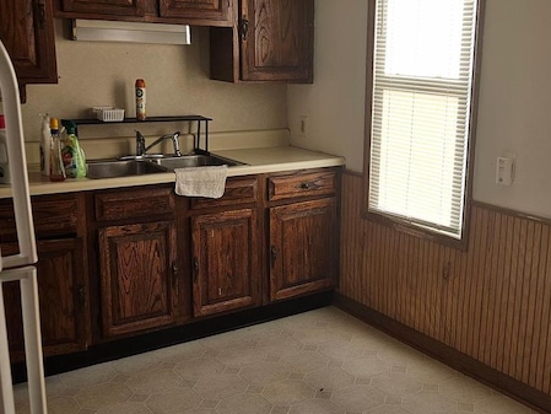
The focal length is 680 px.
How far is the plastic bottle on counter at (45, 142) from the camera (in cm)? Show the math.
Endpoints: (46, 115), (44, 176)
True size ≈ 30.5 cm
Size in pixels = √((46 − 44)² + (176 − 115)²) = 61 px
Depth = focal length × true size / size in pixels = 680 × 30.5 / 61 = 340.0 cm
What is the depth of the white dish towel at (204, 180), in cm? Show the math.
Endpoints: (174, 182), (226, 182)
True size ≈ 27.4 cm
Size in pixels = 226 − 174 = 52 px
Depth = focal length × true size / size in pixels = 680 × 27.4 / 52 = 358.3 cm
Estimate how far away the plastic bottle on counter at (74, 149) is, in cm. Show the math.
Endpoints: (65, 120), (78, 179)
True size ≈ 30.6 cm
Size in pixels = √((78 − 65)² + (179 − 120)²) = 60 px
Depth = focal length × true size / size in pixels = 680 × 30.6 / 60 = 346.8 cm
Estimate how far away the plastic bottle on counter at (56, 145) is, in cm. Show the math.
Endpoints: (51, 117), (57, 181)
True size ≈ 31.2 cm
Size in pixels = √((57 − 51)² + (181 − 117)²) = 64 px
Depth = focal length × true size / size in pixels = 680 × 31.2 / 64 = 331.5 cm
